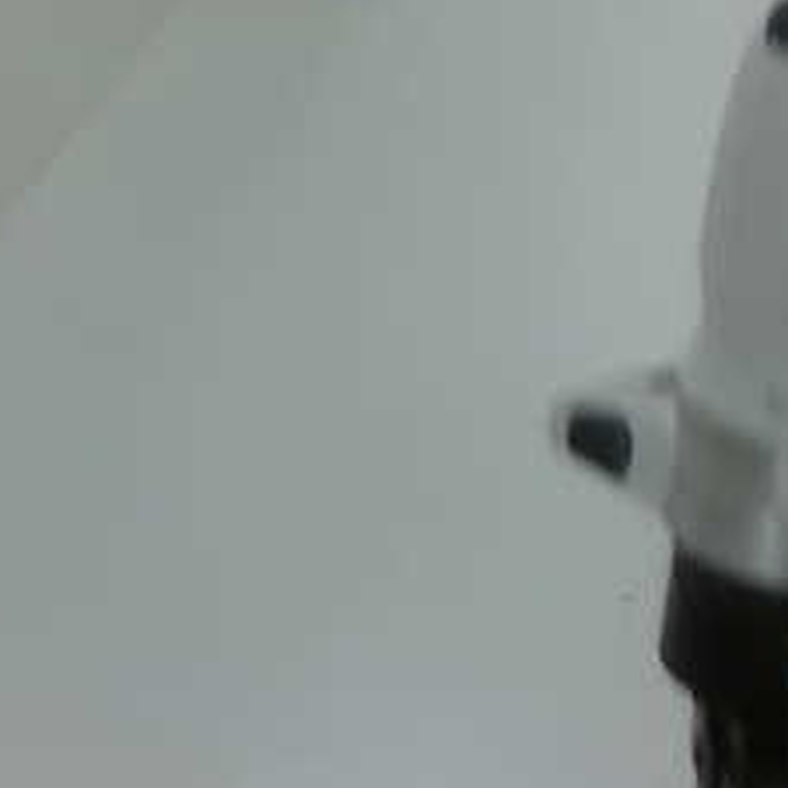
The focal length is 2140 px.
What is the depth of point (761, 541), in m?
0.64
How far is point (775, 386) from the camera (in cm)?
62.3
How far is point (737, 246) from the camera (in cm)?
61.9
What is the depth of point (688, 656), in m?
0.68
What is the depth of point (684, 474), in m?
0.66
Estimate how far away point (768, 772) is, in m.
0.67
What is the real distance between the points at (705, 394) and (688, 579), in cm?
6.7
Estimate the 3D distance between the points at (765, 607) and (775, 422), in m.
0.07
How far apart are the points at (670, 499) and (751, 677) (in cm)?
6.0
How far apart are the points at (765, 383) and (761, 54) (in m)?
0.10
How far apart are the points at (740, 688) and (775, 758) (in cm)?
2.6
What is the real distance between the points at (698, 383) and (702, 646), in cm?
8.7
